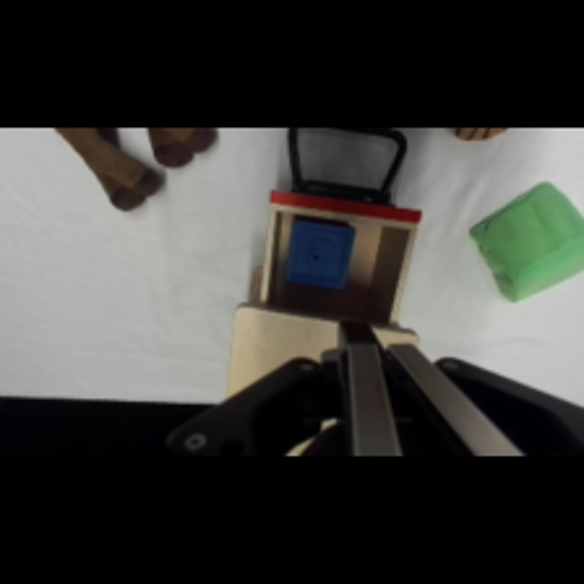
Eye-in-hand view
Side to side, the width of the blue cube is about 5 cm.
